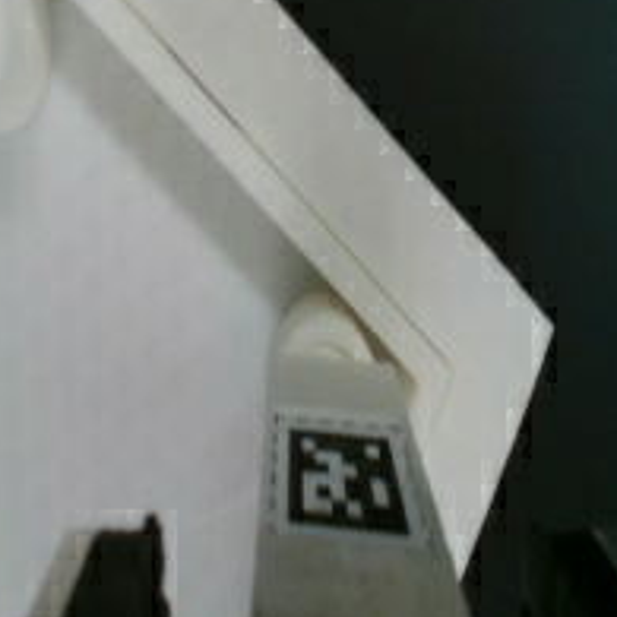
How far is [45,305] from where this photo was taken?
15.7 centimetres

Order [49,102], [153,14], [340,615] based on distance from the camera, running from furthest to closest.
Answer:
[49,102], [153,14], [340,615]

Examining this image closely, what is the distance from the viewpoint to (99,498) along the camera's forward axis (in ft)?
0.535

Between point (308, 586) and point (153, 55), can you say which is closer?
point (308, 586)

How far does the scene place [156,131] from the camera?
0.153m

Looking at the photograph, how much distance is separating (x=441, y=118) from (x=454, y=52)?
12 millimetres

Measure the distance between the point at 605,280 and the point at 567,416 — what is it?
0.028 metres

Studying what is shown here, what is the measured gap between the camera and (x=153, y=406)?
0.529ft

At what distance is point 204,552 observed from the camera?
16.6 cm

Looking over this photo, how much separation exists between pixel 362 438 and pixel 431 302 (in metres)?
0.045

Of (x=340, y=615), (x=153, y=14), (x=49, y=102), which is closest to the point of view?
(x=340, y=615)

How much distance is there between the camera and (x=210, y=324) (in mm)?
160

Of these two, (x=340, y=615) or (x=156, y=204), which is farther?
(x=156, y=204)

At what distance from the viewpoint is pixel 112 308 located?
158mm

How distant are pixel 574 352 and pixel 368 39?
0.295 ft

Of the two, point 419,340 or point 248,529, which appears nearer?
point 419,340

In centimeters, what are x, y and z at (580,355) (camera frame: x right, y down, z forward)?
(9.1, 0.9, 16.7)

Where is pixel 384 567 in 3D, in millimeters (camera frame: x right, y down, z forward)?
(11, 22, 75)

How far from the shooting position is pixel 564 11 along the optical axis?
15.8cm

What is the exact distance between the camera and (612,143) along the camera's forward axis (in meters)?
0.162

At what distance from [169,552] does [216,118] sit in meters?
0.085

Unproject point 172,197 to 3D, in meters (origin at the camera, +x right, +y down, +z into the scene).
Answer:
(-0.042, -0.019, 0.156)

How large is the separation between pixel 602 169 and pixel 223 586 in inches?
5.76
